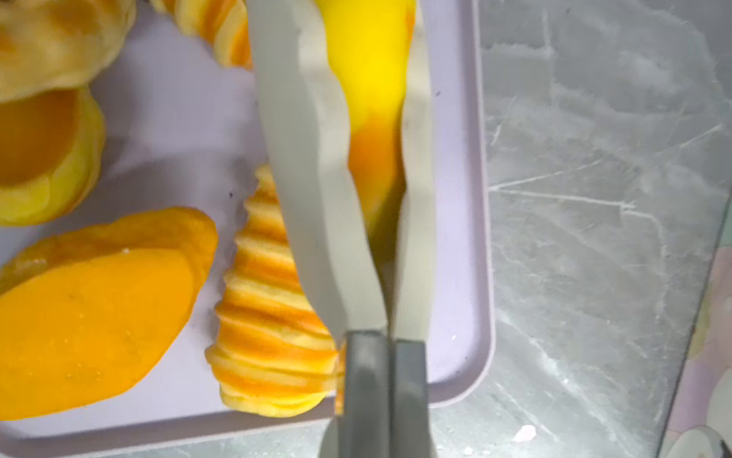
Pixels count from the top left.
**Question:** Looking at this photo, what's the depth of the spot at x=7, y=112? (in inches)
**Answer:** ~7.6 inches

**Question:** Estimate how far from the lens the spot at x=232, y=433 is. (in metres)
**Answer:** ~0.240 metres

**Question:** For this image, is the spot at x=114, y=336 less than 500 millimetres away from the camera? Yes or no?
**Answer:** yes

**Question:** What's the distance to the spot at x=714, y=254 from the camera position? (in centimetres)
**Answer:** ~29.3 centimetres

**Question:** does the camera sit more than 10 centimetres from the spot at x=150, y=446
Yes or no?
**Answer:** yes

